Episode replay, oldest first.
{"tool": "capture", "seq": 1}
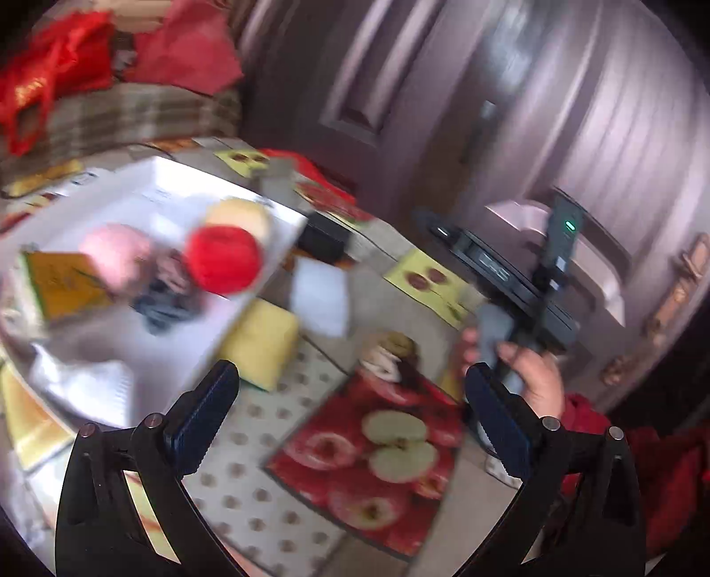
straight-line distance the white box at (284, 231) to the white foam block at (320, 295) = 93 millimeters.
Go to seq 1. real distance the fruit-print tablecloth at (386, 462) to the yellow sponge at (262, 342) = 125 millimeters.
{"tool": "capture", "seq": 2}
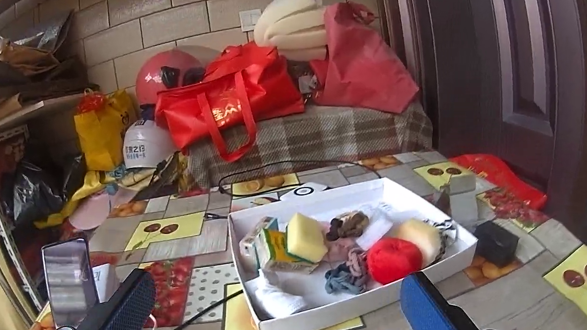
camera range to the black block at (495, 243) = 317 millimeters.
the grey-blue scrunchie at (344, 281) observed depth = 335 millimeters.
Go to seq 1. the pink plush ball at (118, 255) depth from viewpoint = 152 millimeters.
